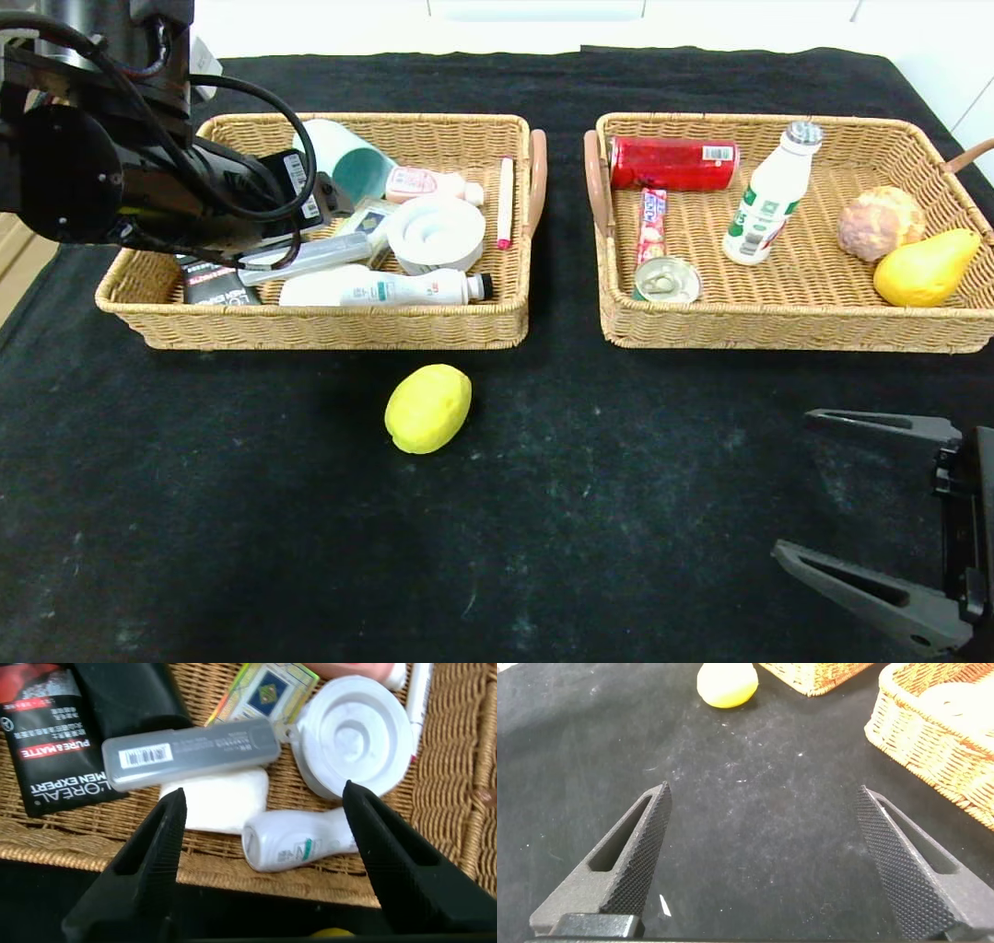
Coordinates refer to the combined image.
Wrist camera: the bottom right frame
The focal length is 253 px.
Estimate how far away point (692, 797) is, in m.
0.29
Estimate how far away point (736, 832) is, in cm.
25.7
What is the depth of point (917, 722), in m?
0.22
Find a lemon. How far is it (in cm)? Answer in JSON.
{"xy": [727, 683], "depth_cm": 32.5}
